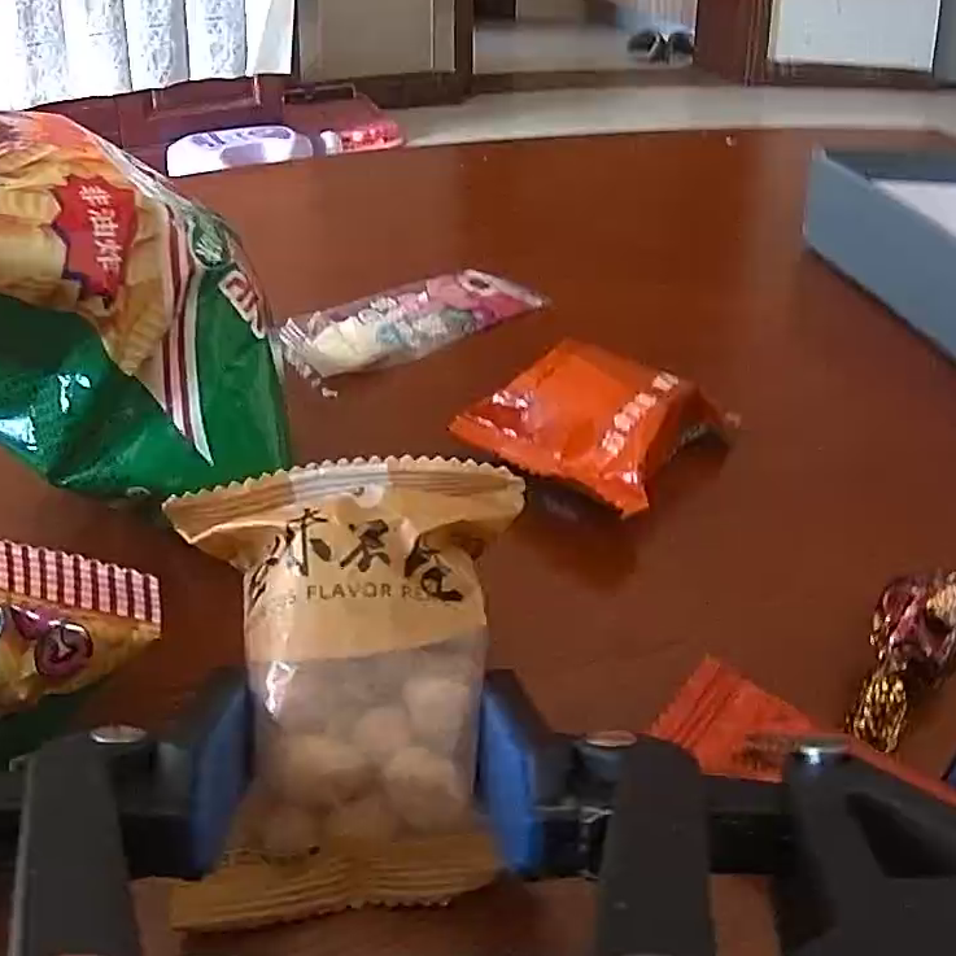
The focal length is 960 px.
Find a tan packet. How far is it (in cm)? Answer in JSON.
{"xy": [356, 557], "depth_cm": 13.4}
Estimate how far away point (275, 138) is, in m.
1.712
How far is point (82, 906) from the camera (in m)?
0.070
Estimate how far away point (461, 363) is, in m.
0.286
